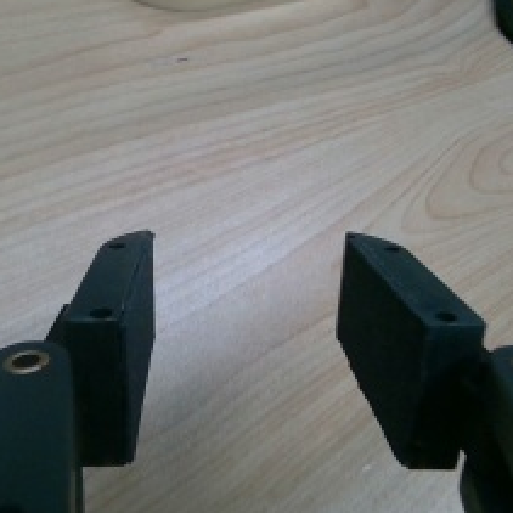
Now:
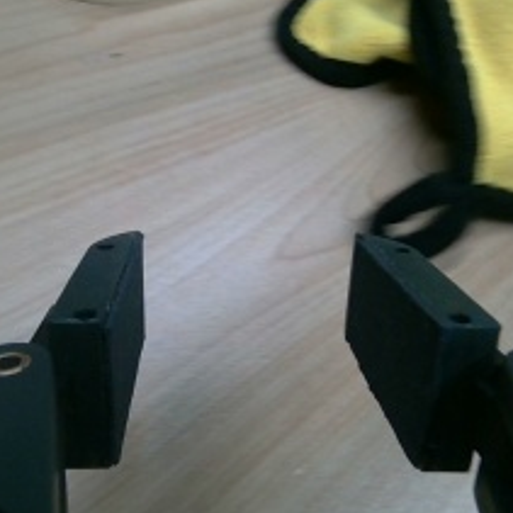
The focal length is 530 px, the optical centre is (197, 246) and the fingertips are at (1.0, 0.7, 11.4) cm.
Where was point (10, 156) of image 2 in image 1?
[87, 151]
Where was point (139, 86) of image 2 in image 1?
[206, 90]
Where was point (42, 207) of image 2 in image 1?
[118, 201]
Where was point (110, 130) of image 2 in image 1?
[181, 131]
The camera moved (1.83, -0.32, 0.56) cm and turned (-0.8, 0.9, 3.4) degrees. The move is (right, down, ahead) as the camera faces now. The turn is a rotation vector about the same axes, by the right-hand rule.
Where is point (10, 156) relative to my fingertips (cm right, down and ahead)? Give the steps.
Match in image 1: (87, 151)
Lens distortion: small
Without the rotation = (87, 151) rotated by (0.8, -0.9, -3.4) degrees = (72, 150)
Shift in x = 72 - 10 = 62 px
Pixels from centre = 72 - 197 = -125 px
Depth = (focal length · move right - pixels from centre · move ahead) / shift = (530 · 1.83 - (-125) · 0.56) / 62 = (969.9 - (-70)) / 62 = 1039.9 / 62 = 16.8 cm
Right of the camera = (x - centre x) · depth / focal length = (10 - 197) · 16.8 / 530 = -5.9 cm
Down from the camera = (y - centre y) · depth / focal length = (156 - 246) · 16.8 / 530 = -2.9 cm
From the fingertips = (right, down, depth) - fingertips = (-5.9, -2.9, 16.8) - (1.0, 0.7, 11.4) = (-6.9, -3.6, 5.4) cm
Between the fingers? no
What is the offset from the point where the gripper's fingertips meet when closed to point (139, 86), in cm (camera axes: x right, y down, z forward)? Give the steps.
Match in image 1: (206, 90)
Lens distortion: small
Without the rotation = (206, 90) rotated by (0.8, -0.9, -3.4) degrees = (188, 82)
Shift in x = 188 - 139 = 49 px
Pixels from centre = 188 - 197 = -9 px
Depth = (focal length · move right - pixels from centre · move ahead) / shift = (530 · 1.83 - (-9) · 0.56) / 49 = (969.9 - (-5.04)) / 49 = 974.94 / 49 = 19.9 cm
Right of the camera = (x - centre x) · depth / focal length = (139 - 197) · 19.9 / 530 = -2.2 cm
Down from the camera = (y - centre y) · depth / focal length = (86 - 246) · 19.9 / 530 = -6.0 cm
From the fingertips = (right, down, depth) - fingertips = (-2.2, -6.0, 19.9) - (1.0, 0.7, 11.4) = (-3.2, -6.7, 8.5) cm
Between the fingers? no
